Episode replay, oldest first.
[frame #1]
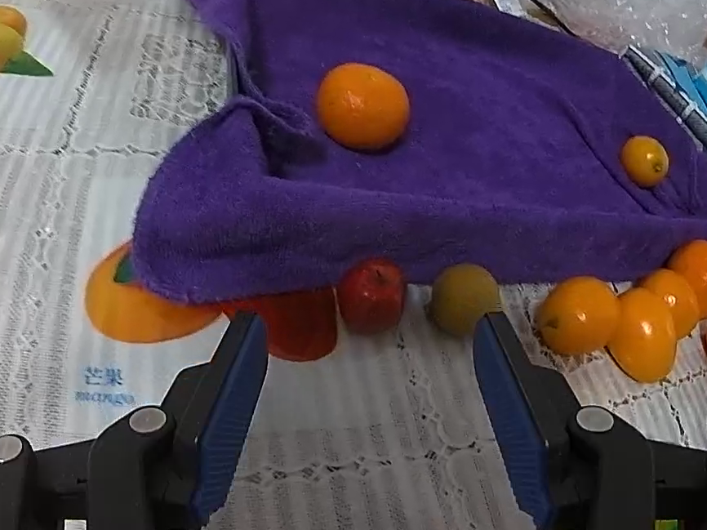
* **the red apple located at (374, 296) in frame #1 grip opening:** 0.9 inches
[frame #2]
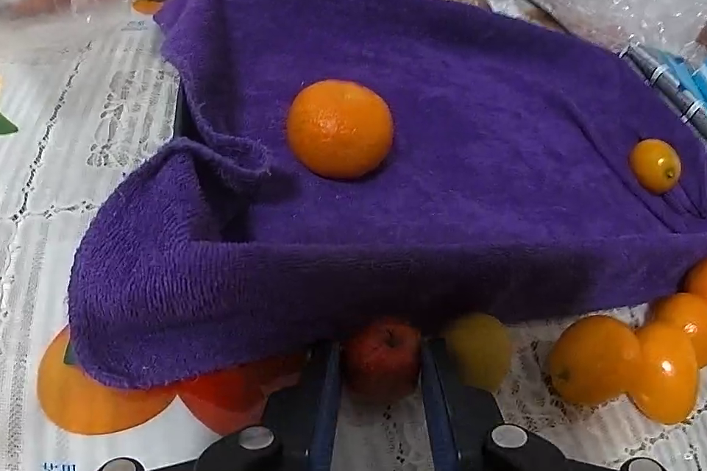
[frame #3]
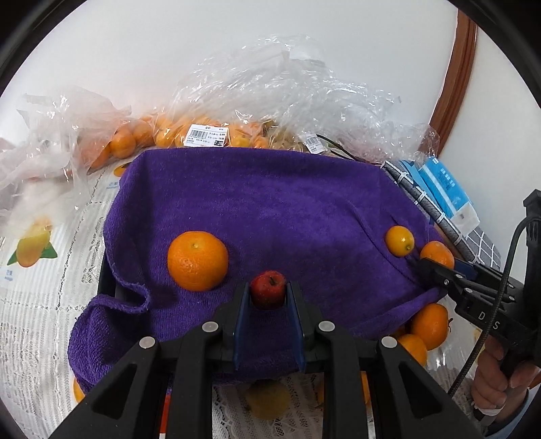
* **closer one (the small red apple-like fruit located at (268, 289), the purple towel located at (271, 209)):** The small red apple-like fruit
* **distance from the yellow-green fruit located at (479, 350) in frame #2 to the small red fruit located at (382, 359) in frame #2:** 1.2 inches
